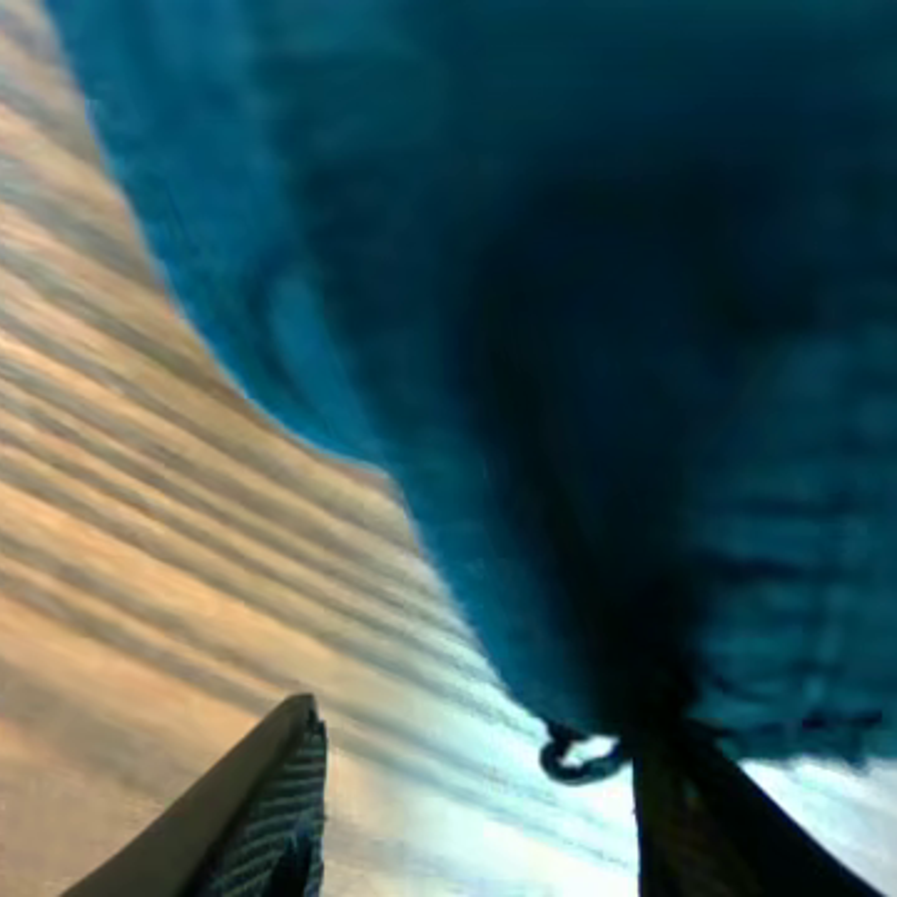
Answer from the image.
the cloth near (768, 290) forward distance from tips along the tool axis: 33 millimeters.
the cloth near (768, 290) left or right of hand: Right.
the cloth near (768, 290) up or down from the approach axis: Up.
